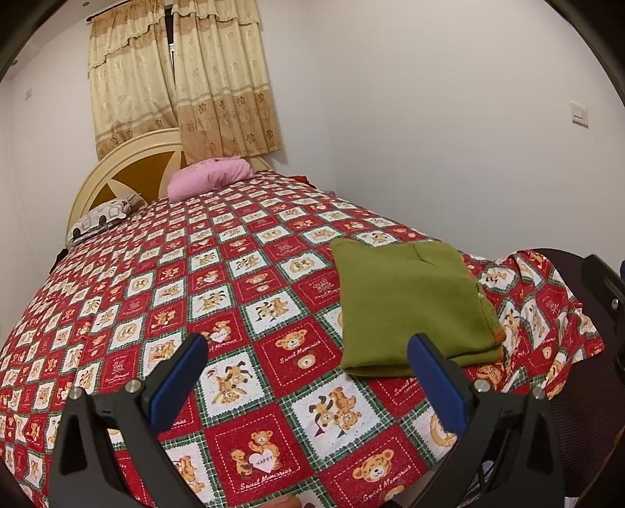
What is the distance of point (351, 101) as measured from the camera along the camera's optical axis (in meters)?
1.495

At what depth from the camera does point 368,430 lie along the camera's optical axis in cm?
19.1

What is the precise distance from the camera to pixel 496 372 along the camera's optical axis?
0.652 feet

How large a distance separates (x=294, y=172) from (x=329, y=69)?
3.328 ft

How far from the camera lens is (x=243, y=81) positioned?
4.705 feet

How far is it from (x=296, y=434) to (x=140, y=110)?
2.130 metres

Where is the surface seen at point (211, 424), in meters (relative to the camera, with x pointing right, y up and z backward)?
(-0.105, -0.178, -0.209)

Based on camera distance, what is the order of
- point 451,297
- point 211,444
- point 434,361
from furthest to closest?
1. point 451,297
2. point 211,444
3. point 434,361

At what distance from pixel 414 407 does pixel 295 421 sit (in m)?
0.127

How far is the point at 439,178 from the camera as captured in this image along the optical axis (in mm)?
1165

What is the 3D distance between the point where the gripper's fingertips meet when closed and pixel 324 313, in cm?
21.7

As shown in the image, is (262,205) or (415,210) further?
(415,210)

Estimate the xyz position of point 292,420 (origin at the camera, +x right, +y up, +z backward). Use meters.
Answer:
(-0.013, -0.162, -0.212)

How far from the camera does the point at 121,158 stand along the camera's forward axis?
1.288 metres

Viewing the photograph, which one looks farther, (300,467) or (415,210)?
(415,210)

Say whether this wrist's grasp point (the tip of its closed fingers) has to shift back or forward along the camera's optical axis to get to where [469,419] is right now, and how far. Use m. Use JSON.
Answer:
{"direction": "back", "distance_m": 0.081}

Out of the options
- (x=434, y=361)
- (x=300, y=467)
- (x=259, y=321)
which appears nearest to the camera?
(x=434, y=361)

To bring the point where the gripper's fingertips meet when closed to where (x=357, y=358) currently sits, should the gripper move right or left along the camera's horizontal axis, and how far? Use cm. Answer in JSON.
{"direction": "right", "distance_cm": 5.6}

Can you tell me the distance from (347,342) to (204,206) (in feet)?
3.287

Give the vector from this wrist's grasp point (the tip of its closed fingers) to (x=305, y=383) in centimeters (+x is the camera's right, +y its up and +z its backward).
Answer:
(0.0, -10.0, -11.8)

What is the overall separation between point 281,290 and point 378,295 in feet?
0.621

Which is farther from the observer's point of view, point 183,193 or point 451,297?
point 183,193

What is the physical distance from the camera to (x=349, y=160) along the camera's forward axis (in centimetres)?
188.0

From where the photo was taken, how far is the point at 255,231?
25.53 inches

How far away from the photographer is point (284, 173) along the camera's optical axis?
2.001 meters

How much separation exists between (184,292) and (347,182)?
74.94 inches

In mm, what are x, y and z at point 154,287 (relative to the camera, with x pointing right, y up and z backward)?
(-357, -51, -482)
